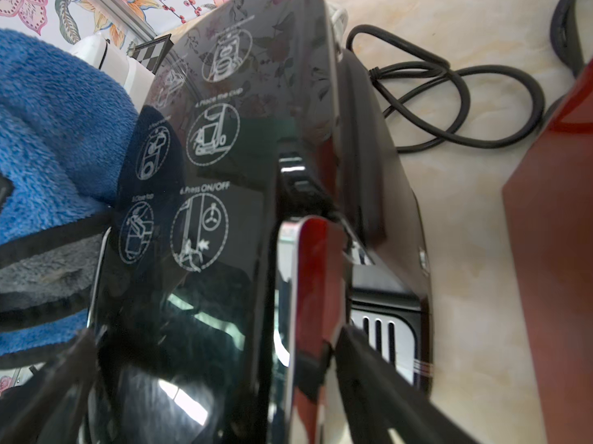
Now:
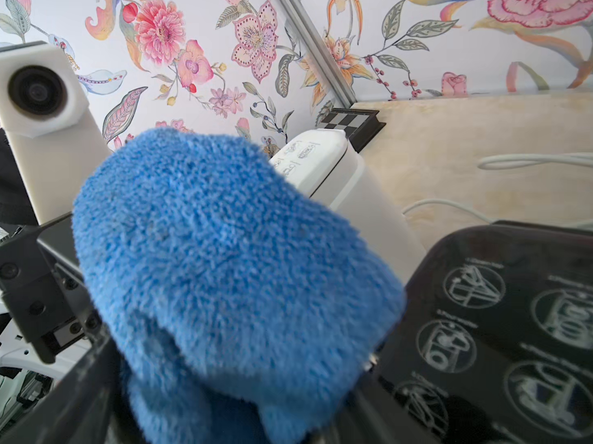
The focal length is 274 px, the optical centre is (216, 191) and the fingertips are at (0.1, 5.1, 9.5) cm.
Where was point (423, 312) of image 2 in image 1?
[141, 138]
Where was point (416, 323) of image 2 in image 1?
[136, 151]
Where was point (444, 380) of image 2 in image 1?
[151, 184]
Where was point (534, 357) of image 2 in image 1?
[203, 108]
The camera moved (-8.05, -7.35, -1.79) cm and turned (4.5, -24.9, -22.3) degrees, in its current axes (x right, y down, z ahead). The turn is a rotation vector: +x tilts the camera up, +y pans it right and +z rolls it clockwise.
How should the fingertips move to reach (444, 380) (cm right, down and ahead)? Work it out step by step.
Match in image 1: (151, 184)
Lens distortion: small
Corrected for the turn = (151, 184) rotated by (-4.5, 24.9, 22.3) degrees = (272, 204)
Shift in y = 204 - 380 = -176 px
Pixels from centre = 204 - 191 = 13 px
Depth = (focal length * move down - pixels from centre * move ahead) / shift = (274 * (-7.35) - 13 * (-1.79)) / (-176) = (-2013.9 - (-23.27)) / (-176) = -1990.63 / (-176) = 11.3 cm
Right of the camera ~ 9.5 cm
Down from the camera ~ 7.3 cm
Offset = (right, down, depth) - fingertips = (9.5, 7.3, 11.3) - (0.1, 5.1, 9.5) = (9.4, 2.2, 1.8) cm
Is that point where the fingertips would close? no
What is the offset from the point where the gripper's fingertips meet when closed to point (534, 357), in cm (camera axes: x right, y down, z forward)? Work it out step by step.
Match in image 1: (203, 108)
Lens distortion: small
Corrected for the turn = (203, 108) rotated by (-4.5, 24.9, 22.3) degrees = (356, 149)
Shift in y = 149 - 357 = -208 px
Pixels from centre = 149 - 191 = -42 px
Depth = (focal length * move down - pixels from centre * move ahead) / shift = (274 * (-7.35) - (-42) * (-1.79)) / (-208) = (-2013.9 - 75.18) / (-208) = -2089.08 / (-208) = 10.0 cm
Right of the camera ~ 11.7 cm
Down from the camera ~ 5.7 cm
Offset = (right, down, depth) - fingertips = (11.7, 5.7, 10.0) - (0.1, 5.1, 9.5) = (11.6, 0.6, 0.5) cm
Is that point where the fingertips would close? no
